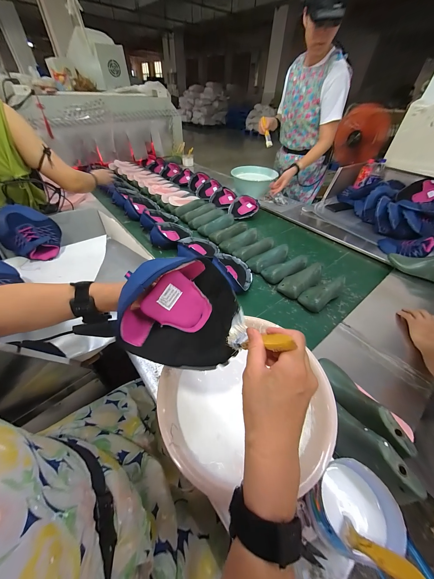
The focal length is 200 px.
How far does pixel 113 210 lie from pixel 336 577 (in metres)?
1.60

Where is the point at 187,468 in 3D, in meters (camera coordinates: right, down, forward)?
(-0.042, 0.255, 0.291)

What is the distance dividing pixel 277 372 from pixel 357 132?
240.3 cm

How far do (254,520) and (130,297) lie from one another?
25.2 cm

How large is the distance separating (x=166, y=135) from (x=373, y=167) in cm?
176.3

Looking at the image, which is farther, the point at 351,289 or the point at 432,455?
the point at 351,289

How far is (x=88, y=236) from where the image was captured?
893 millimetres

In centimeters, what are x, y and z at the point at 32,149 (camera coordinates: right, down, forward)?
(-68.9, -52.4, 76.4)

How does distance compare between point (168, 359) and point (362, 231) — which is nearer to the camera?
point (168, 359)

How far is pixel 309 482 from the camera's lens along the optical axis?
0.941 feet

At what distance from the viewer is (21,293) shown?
317 millimetres

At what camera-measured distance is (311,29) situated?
0.87 metres

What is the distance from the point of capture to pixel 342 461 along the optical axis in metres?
0.33

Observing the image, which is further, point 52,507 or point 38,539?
point 52,507

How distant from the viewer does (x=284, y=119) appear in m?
1.26

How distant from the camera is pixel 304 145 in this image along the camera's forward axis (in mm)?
1241

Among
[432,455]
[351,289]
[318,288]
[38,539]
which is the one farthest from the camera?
[351,289]

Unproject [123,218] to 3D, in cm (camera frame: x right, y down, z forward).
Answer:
(-54.0, -41.4, 118.4)

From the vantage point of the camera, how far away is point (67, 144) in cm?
155.3

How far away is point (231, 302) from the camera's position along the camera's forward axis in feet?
1.12

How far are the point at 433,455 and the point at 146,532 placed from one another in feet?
2.10

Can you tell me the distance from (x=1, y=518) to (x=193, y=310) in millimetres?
251

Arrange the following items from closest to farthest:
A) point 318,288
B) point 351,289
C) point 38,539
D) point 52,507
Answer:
point 38,539, point 52,507, point 318,288, point 351,289
